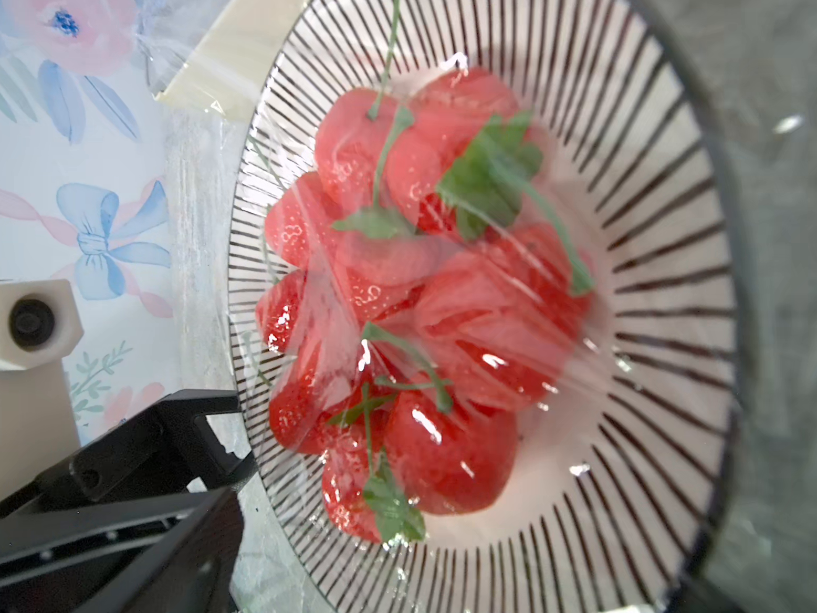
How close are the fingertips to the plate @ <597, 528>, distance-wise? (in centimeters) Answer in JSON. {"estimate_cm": 4.7}
